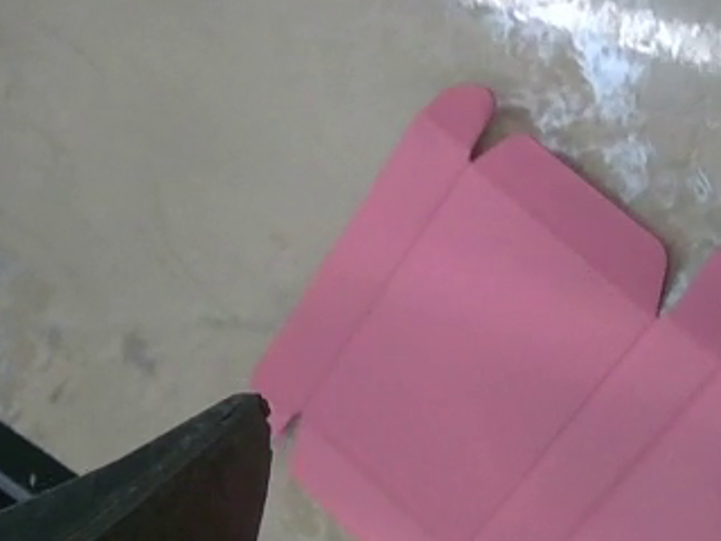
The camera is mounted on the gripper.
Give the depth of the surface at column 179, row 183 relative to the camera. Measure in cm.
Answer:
38.6 cm
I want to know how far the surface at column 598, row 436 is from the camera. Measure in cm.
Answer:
28.0 cm
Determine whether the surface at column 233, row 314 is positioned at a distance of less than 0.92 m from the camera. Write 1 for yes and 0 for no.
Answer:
1
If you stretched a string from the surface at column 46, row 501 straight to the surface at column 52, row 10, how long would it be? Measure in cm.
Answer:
36.9 cm
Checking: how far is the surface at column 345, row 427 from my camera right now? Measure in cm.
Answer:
33.9 cm
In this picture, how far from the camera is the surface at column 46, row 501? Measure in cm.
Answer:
10.2 cm
